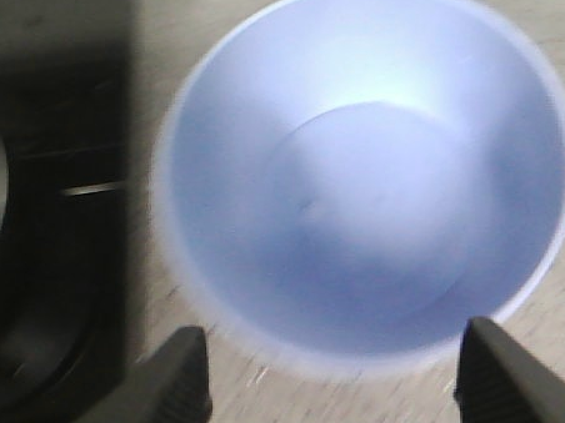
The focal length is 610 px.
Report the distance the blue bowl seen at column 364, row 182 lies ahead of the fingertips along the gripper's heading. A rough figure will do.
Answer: 17 centimetres
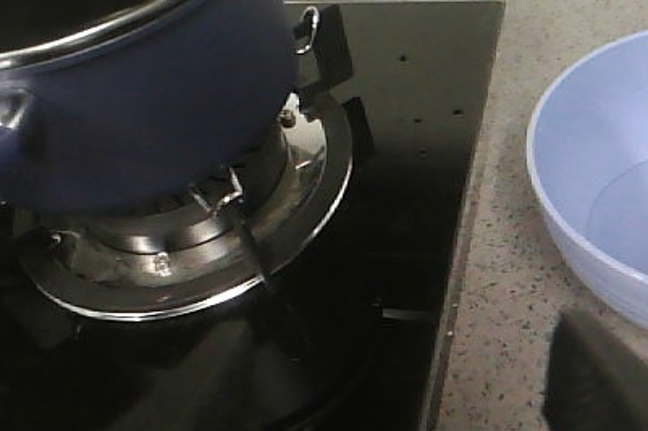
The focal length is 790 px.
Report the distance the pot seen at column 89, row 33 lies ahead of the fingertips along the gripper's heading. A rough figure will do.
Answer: 17 centimetres
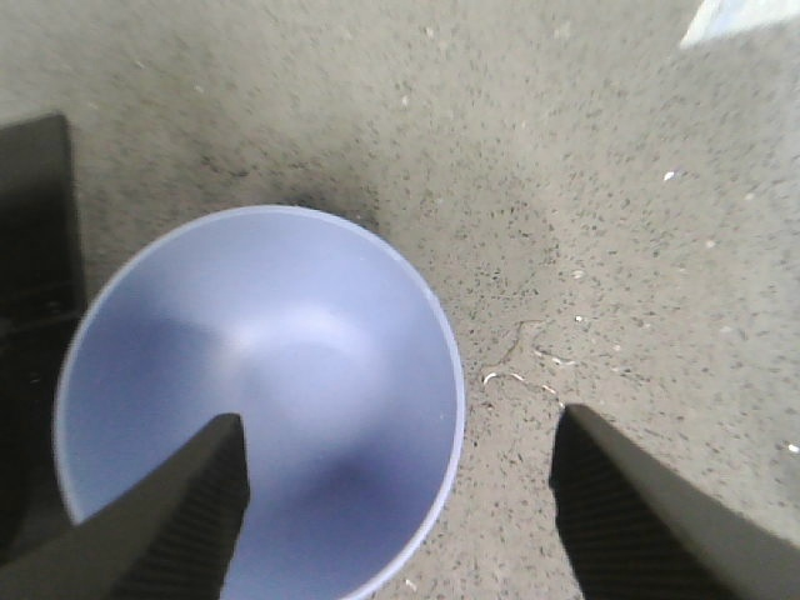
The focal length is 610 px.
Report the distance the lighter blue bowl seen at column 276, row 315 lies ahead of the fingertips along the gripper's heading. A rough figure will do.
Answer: 17 centimetres
